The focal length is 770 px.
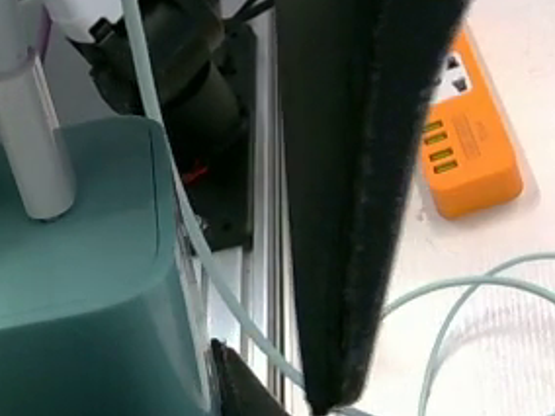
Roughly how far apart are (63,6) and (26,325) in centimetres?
39.1

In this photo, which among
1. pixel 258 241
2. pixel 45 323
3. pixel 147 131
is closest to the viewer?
pixel 45 323

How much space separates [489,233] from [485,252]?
0.042ft

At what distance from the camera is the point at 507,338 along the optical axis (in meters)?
0.420

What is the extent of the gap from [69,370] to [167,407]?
1.3cm

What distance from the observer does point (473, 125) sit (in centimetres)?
46.5

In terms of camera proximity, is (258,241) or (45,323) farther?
(258,241)

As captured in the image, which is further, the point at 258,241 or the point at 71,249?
the point at 258,241

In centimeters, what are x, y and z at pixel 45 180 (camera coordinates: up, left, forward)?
(0.3, 2.6, 8.5)

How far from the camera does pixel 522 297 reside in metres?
0.430

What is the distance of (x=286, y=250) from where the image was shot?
0.502m

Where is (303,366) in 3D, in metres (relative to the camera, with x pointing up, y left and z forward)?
(-0.020, -0.003, 0.098)

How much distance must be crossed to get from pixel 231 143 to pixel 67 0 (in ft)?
0.564

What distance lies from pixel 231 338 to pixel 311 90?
39.7 centimetres

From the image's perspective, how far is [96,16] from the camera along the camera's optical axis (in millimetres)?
433

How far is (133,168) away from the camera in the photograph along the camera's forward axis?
9.4cm

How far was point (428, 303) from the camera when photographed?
447 mm

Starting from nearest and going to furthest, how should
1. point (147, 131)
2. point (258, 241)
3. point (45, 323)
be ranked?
point (45, 323) < point (147, 131) < point (258, 241)

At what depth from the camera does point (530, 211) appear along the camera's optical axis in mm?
455

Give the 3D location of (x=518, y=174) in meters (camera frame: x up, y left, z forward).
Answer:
(0.017, -0.131, 0.450)

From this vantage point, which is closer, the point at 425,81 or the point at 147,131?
the point at 425,81

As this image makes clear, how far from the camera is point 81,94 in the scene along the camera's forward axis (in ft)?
2.180
